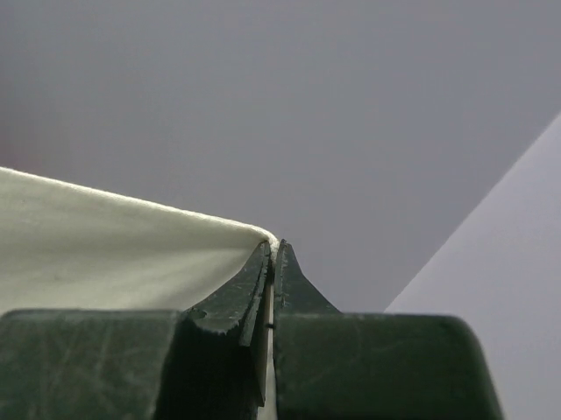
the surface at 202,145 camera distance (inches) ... 27
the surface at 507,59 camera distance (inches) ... 20
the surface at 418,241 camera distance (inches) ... 28
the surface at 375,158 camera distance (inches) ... 25
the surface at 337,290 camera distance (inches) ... 32
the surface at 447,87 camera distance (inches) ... 21
